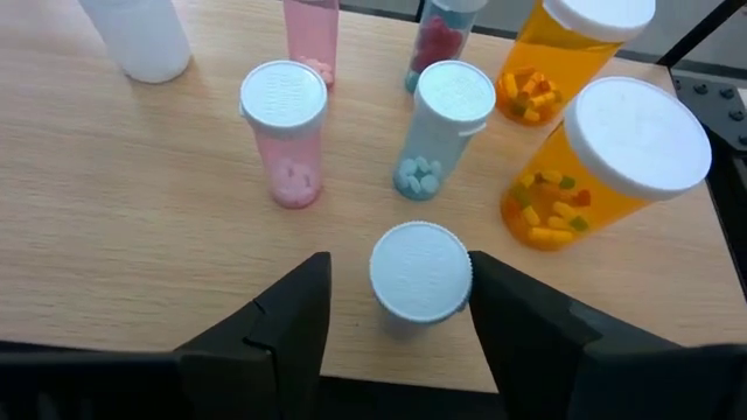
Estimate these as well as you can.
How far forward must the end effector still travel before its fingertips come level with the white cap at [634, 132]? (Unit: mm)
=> Approx. 26 millimeters
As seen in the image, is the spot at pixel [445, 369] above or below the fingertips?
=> Below
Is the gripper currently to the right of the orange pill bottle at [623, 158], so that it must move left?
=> No
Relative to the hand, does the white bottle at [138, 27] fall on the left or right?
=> Left
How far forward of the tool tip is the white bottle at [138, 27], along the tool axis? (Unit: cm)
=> Approx. 8.0 centimeters
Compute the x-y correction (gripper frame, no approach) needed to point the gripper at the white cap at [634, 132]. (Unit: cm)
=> Right: 7.3 centimeters, up: 3.7 centimeters
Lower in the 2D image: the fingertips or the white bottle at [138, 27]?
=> The fingertips
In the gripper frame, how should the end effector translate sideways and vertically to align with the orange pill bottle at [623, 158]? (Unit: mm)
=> Right: 67 millimeters, up: 30 millimeters
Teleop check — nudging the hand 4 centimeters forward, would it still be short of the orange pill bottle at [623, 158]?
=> No
